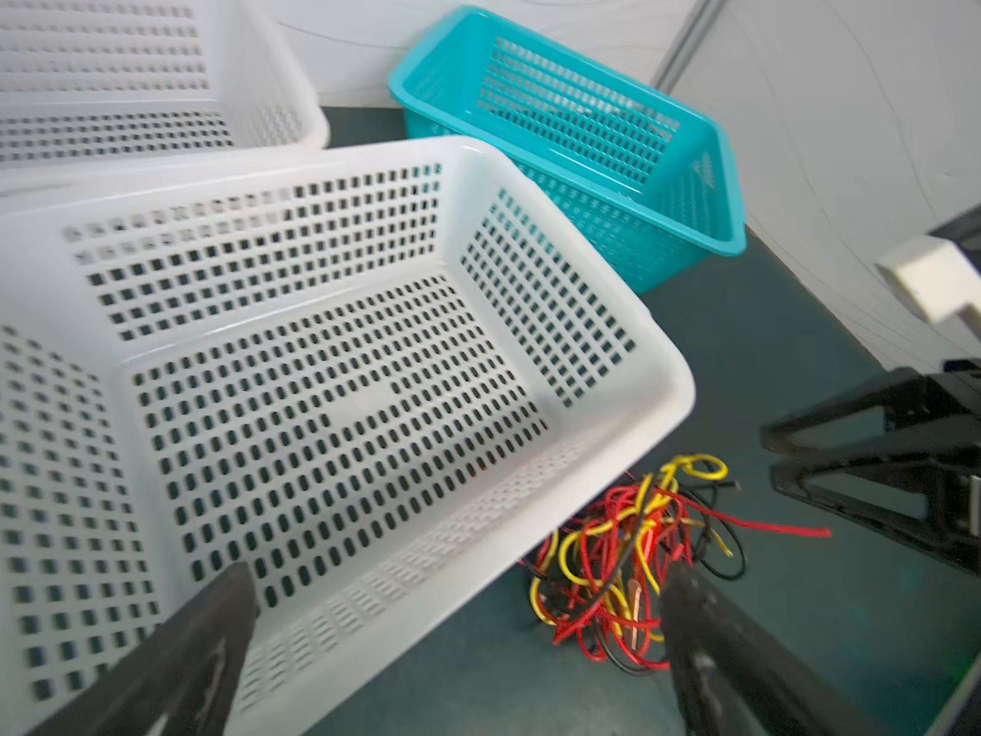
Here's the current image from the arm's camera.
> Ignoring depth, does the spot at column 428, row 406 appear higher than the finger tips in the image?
Yes.
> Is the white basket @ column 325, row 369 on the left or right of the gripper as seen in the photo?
With the gripper as reference, the white basket @ column 325, row 369 sits to the left.
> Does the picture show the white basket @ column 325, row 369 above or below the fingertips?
In the picture, the white basket @ column 325, row 369 is above the fingertips.
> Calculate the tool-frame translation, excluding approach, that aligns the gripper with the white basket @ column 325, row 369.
To center the white basket @ column 325, row 369 on the tool axis, the gripper moves 9.8 cm to the left and 6.1 cm down.
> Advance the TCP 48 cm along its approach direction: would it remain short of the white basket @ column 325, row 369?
no
